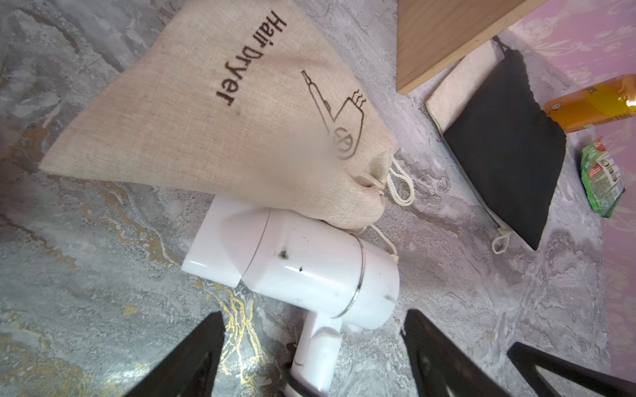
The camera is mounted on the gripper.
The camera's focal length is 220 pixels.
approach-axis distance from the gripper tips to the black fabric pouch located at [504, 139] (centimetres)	28
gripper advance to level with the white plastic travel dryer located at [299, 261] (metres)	0.05
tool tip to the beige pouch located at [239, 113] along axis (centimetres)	7
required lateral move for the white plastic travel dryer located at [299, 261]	left
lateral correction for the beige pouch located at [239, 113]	left
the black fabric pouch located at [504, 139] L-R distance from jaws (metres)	right by 0.30
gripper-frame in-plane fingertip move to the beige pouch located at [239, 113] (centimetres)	left by 4, then up by 7
